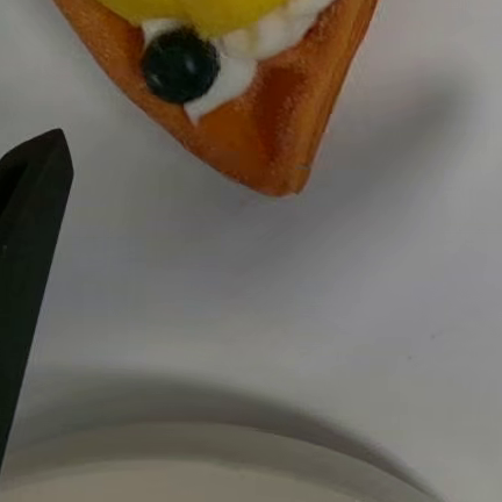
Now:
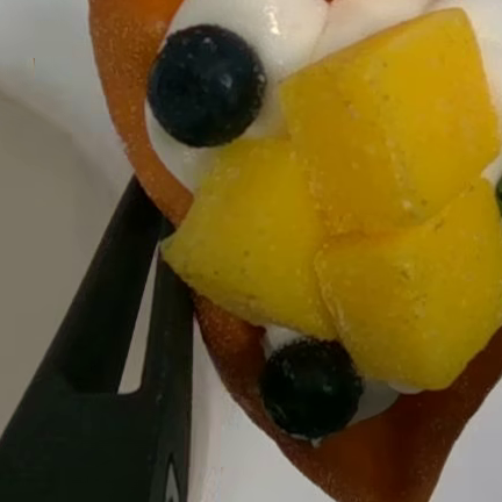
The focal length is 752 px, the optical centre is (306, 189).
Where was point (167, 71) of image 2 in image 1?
on the gripper
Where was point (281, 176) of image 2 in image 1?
moved
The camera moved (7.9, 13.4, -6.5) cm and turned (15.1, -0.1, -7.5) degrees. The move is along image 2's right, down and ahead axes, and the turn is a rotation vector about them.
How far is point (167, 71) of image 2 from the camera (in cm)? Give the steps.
In image 1: it moves with the camera, so can't triangulate
Estimated depth ≈ 8.4 cm
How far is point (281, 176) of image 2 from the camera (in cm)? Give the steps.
In image 1: it moved, so can't triangulate
Estimated depth ≈ 8.7 cm
